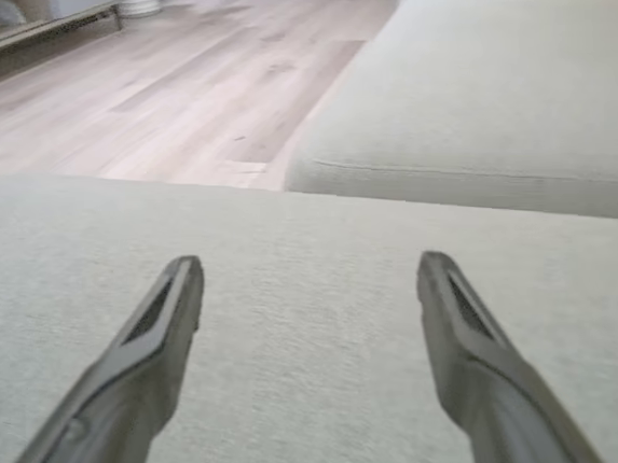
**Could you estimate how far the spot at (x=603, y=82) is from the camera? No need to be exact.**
approx. 684 mm

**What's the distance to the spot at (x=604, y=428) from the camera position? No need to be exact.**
approx. 251 mm

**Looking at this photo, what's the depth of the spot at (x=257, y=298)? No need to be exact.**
approx. 352 mm

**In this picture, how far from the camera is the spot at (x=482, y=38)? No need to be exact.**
approx. 897 mm

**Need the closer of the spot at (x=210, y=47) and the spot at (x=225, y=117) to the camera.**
the spot at (x=225, y=117)

